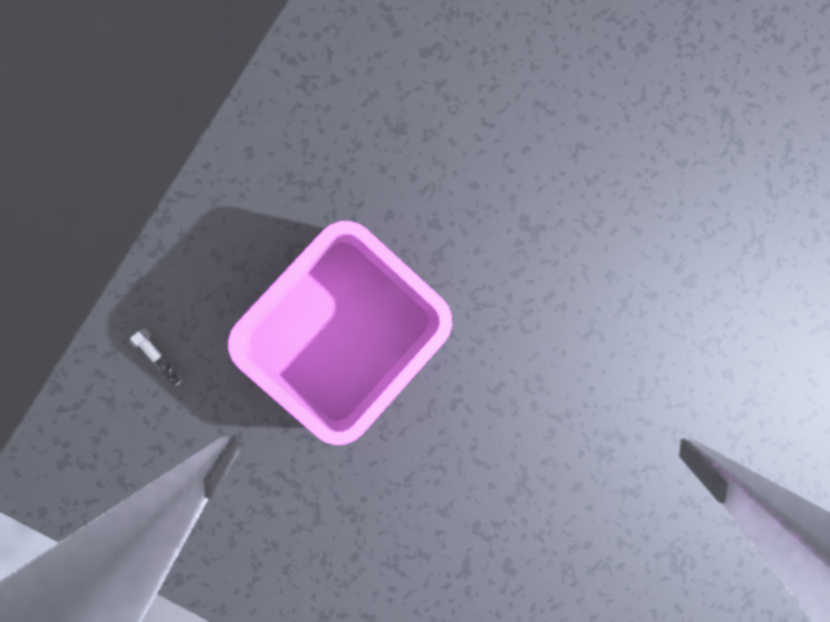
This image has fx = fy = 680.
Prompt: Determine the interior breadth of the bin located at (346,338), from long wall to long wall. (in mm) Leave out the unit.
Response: 92

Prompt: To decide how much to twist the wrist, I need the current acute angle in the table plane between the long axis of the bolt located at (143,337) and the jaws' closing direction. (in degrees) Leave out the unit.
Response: 50

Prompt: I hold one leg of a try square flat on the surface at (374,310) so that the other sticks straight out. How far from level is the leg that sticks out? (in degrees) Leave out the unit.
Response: 90

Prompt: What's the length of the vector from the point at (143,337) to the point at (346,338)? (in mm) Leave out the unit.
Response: 140

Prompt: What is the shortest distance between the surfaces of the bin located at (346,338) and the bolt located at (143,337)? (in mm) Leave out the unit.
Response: 44

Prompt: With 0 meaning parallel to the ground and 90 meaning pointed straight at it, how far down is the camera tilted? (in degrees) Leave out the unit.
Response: 82

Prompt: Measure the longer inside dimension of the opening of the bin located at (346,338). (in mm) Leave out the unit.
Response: 105

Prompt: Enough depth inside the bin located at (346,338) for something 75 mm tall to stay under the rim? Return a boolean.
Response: False

